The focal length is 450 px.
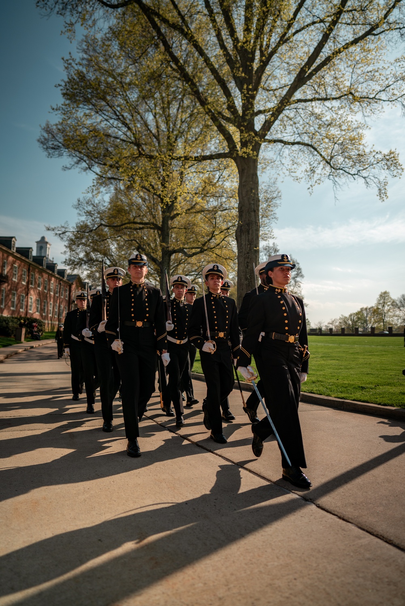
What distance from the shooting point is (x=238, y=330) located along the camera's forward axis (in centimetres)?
650

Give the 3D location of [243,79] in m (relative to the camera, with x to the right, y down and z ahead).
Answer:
(1.48, -8.05, 16.09)

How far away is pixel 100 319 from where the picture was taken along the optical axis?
7.66 metres

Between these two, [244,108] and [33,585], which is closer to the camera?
[33,585]

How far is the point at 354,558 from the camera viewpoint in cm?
266

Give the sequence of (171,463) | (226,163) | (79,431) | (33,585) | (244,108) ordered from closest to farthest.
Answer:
(33,585) → (171,463) → (79,431) → (244,108) → (226,163)

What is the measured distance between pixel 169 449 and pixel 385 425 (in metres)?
3.27

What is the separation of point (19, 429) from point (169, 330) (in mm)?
2823

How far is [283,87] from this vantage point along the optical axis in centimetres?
1708

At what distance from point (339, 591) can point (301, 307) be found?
3102mm

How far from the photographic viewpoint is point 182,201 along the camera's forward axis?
69.7ft

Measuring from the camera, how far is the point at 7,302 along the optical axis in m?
46.9

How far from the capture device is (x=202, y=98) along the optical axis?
1683 cm

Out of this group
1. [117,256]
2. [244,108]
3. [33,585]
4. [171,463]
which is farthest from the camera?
[117,256]

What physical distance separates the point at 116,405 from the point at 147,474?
484cm

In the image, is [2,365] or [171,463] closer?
[171,463]

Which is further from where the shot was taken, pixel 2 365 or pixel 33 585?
pixel 2 365

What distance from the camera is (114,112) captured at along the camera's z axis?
72.4 feet

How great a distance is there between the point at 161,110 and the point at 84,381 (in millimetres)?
20109

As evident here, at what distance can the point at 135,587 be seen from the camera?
7.83ft

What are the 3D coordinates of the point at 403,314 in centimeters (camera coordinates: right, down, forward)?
(3583, 210, 7981)

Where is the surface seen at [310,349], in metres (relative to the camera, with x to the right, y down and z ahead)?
(5.32, 2.29, 21.97)

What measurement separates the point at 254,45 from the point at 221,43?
1403 mm
